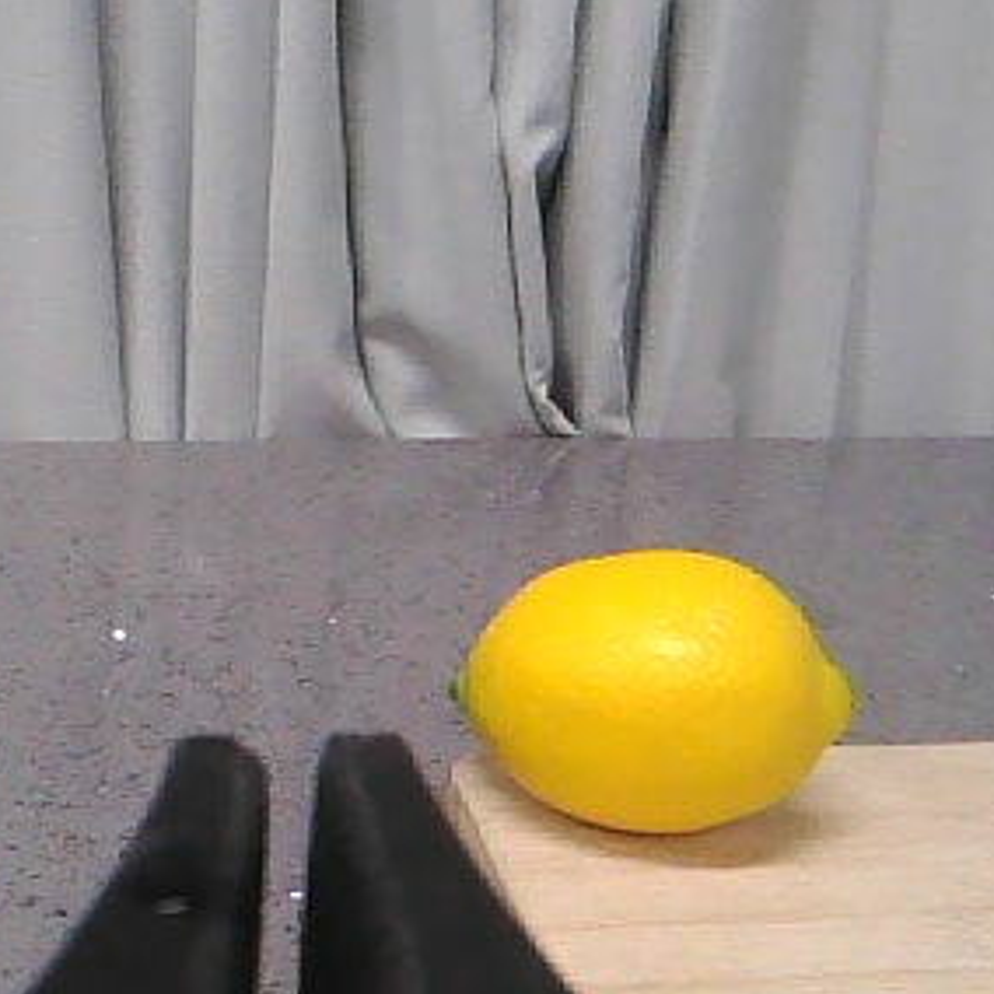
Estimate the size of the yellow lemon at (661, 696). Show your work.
Actual size ≈ 7.3 cm
Opposite edges: (539, 574), (769, 804)
Size in the image = √((769 − 539)² + (804 − 574)²) = 325 px
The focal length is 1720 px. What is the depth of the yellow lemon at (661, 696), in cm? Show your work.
Distance = focal length × actual size / size in the image = 1720 × 7.3 / 325 = 38.6 cm
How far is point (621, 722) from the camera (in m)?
0.39
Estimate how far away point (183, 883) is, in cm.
9.1
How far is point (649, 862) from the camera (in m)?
0.41
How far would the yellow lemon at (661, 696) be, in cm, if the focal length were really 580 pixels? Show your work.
Distance = focal length × actual size / size in the image = 580 × 7.3 / 325 = 13.0 cm
